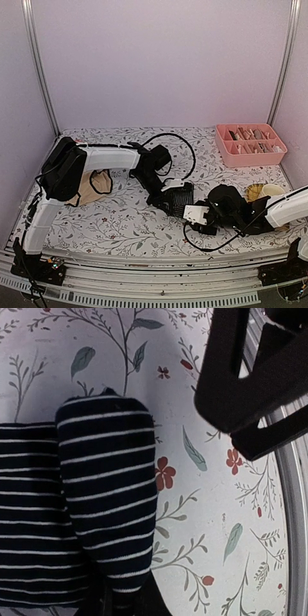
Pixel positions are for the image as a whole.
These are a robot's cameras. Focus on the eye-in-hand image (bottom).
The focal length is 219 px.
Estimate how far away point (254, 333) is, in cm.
20.6
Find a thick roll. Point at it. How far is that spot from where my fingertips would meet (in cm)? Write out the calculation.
Where the fingertips would meet: pixel (123, 569), depth ≈ 9.4 cm
Thick roll: pixel (105, 500), depth ≈ 7.2 cm
Ahead = object depth - fingertip depth = 7.2 - 9.4 = -2.2 cm
Right of the fingertips ≈ -0.6 cm
Down from the fingertips ≈ -3.8 cm
Total distance = sqrt(ahead^2 + right^2 + down^2) = sqrt((-2.2)^2 + (-0.6)^2 + (-3.8)^2) = 4.4 cm
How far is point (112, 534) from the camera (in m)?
0.071
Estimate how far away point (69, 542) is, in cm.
9.0
